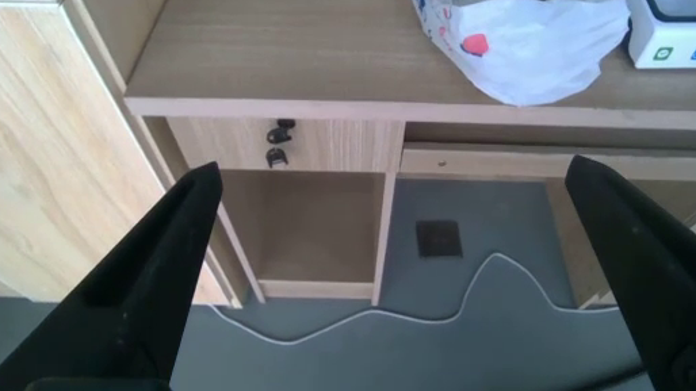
Which has the lower depth value, pixel x=57, y=34 or pixel x=658, y=264?
A. pixel x=57, y=34 B. pixel x=658, y=264
B. pixel x=658, y=264
how far apart the shopping bag seen at x=520, y=16 and pixel x=424, y=19
A. 12.5 cm B. 51.3 cm C. 25.3 cm D. 103.7 cm
A. 12.5 cm
Tell me how far into the scene the shopping bag seen at x=520, y=16 sits, measured from the camera.
A. 40.0 cm B. 10.3 cm C. 78.5 cm D. 20.3 cm
A. 40.0 cm
Does the camera see pixel x=396, y=256 from a shorter distance than pixel x=424, y=19?
A. Yes B. No
B. No
